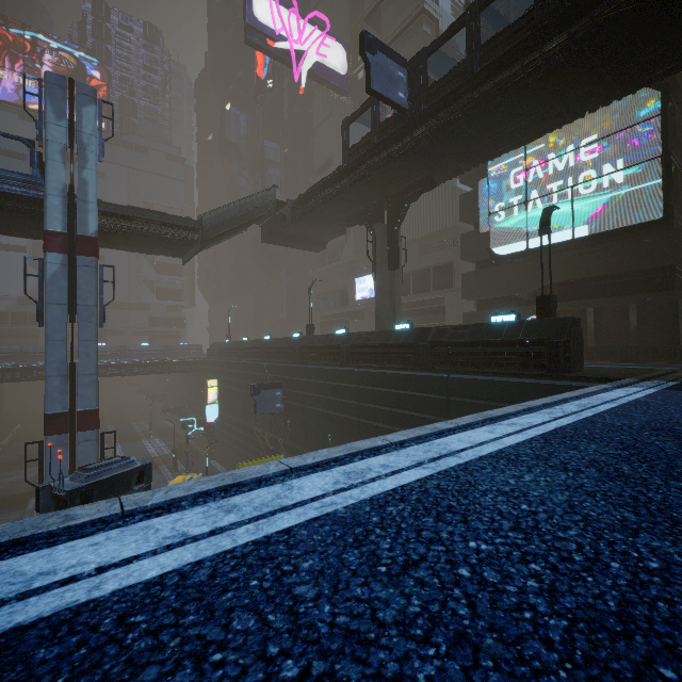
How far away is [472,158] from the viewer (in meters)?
18.3

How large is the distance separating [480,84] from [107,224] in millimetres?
20293

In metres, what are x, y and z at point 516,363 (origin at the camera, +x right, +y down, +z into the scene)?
(6.59, 0.86, 12.82)

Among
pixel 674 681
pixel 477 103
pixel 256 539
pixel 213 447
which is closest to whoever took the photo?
pixel 674 681

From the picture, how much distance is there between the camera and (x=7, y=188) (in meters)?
16.9

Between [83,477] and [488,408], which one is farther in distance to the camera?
[488,408]

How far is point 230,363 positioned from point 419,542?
119 feet

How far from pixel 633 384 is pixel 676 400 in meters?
3.10

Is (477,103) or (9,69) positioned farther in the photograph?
(9,69)

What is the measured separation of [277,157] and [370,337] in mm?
50857

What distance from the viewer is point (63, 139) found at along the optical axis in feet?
56.6

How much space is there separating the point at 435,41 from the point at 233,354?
100ft

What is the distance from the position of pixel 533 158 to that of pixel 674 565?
84.9ft

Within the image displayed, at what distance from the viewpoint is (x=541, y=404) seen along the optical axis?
595cm

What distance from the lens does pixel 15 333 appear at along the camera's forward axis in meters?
64.8

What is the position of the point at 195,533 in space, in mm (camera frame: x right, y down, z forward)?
(-853, 1128, 1999)

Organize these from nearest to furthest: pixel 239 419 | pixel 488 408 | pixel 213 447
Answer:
pixel 488 408
pixel 239 419
pixel 213 447

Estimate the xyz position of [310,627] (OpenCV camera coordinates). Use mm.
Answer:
(-117, 1101, 1312)

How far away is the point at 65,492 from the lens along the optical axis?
9.66 meters

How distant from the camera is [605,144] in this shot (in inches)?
731

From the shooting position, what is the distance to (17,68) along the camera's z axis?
65812 millimetres

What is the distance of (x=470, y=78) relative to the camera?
13828 mm

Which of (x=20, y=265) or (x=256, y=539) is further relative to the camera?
(x=20, y=265)
